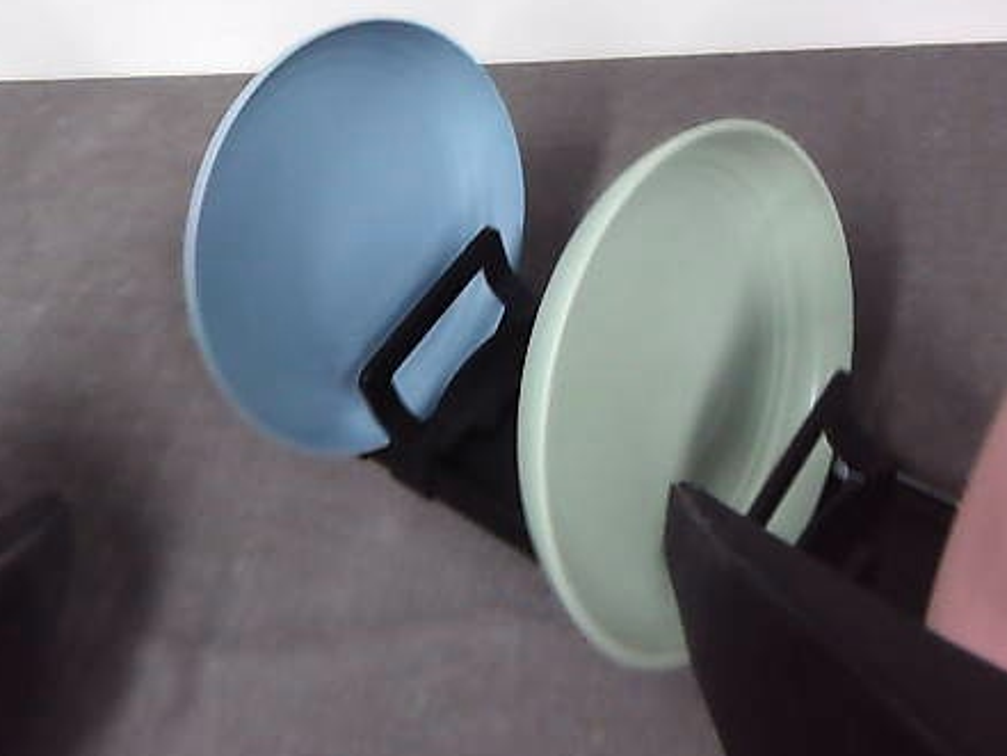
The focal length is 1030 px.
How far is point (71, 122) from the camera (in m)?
0.793
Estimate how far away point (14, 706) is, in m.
0.106
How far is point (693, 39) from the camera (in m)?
0.656
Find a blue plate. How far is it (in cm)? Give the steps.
Position in the image: (361, 158)
Edges: (224, 390), (467, 53)
Apparent span = √((467 - 224)² + (390 - 53)²) = 415 px
Real span ≈ 19.6 cm
Depth = focal length × real span / apparent span = 1030 × 19.6 / 415 = 48.6 cm
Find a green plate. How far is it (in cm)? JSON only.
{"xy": [693, 334], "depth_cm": 41.4}
